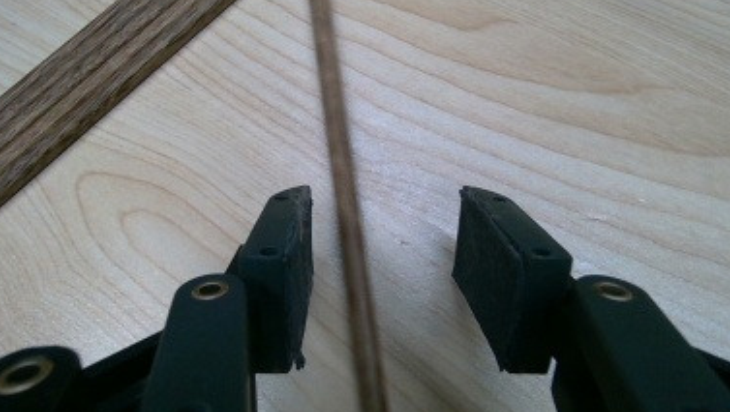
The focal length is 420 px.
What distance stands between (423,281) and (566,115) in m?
0.070

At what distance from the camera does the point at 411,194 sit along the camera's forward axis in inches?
4.75

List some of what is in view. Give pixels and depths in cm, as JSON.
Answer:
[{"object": "stick", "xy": [334, 120], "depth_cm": 13.3}]

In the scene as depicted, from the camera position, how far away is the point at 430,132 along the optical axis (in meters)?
0.129

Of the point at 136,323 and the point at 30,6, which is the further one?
the point at 30,6

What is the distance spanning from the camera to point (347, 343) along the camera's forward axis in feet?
0.341

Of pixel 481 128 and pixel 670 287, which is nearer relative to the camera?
pixel 670 287

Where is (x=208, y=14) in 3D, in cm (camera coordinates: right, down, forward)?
(-5.7, -7.0, 15.1)

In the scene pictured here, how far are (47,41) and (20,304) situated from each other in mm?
102

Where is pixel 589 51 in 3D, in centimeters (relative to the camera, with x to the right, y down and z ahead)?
(7.4, -5.1, 14.1)

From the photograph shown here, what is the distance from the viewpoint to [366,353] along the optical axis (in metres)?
0.103

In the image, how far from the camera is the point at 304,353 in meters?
0.103

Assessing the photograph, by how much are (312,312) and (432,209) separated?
0.043 m

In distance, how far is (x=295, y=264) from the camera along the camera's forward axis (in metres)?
0.075

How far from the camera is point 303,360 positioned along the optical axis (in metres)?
0.102

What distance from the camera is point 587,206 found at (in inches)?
4.62

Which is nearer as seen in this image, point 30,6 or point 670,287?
point 670,287

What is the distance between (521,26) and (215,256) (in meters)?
0.126
